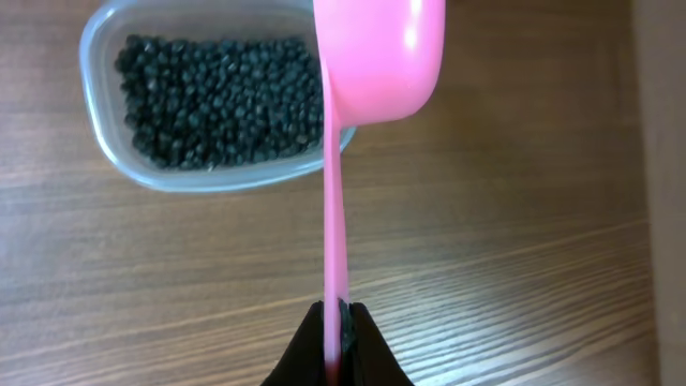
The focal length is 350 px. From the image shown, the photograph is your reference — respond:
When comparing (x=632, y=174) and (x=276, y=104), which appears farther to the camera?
(x=632, y=174)

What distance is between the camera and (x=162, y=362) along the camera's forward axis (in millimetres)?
271

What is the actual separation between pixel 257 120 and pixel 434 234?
0.648 feet

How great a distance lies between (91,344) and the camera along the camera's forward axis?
10.11 inches

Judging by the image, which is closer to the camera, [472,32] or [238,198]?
[238,198]

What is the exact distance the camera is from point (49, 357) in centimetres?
24.9

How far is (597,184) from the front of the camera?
401 mm

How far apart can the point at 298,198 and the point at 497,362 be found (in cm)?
27.4

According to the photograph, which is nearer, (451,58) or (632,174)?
(451,58)

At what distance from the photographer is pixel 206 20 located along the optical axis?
0.746 ft

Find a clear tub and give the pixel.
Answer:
(102,139)

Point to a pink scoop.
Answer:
(381, 54)

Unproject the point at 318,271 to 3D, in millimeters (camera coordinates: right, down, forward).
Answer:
(-18, 70, 306)

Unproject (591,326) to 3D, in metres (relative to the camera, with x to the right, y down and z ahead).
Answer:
(0.293, 0.156, 0.401)

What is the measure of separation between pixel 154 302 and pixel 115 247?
5.2 cm

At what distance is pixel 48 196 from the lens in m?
0.248

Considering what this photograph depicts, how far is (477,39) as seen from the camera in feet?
1.152

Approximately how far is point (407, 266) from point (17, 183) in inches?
12.39

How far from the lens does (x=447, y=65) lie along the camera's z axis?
342 mm
